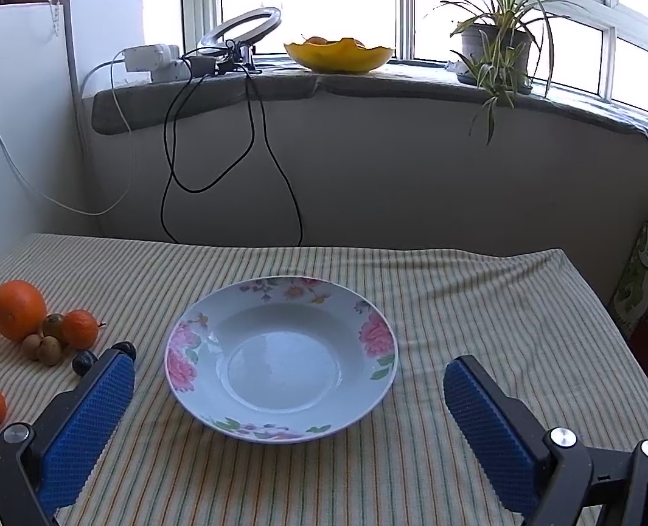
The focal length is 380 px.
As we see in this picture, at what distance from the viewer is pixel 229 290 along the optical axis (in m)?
0.332

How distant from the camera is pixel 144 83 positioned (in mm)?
559

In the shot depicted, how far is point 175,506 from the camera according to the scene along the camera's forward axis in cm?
18.4

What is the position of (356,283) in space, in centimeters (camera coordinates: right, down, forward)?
(3.4, 2.2, 39.6)

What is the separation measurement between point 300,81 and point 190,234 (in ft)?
1.128

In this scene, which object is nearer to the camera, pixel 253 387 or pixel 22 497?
pixel 22 497

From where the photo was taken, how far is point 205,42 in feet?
2.864

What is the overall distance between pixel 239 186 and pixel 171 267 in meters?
0.249

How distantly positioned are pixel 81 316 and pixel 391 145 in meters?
0.493

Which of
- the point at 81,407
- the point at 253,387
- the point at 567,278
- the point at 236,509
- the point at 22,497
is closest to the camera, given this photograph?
the point at 22,497

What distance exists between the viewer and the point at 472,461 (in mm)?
218

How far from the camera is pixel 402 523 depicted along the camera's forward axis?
18.4 cm

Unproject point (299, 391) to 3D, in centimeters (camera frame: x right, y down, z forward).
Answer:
(-1.7, 9.8, 27.2)

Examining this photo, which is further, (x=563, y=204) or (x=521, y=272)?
(x=563, y=204)

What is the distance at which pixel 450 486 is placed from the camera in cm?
20.3

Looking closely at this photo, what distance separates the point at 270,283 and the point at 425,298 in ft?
0.516

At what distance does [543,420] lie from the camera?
9.48 inches

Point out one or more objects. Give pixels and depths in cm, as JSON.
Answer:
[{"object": "yellow bowl", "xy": [339, 55], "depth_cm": 51.3}, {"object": "striped cloth", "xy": [284, 504], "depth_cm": 19.5}, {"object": "potted plant", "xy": [497, 41], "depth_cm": 41.6}, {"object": "empty floral plate", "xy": [282, 365], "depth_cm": 29.3}]
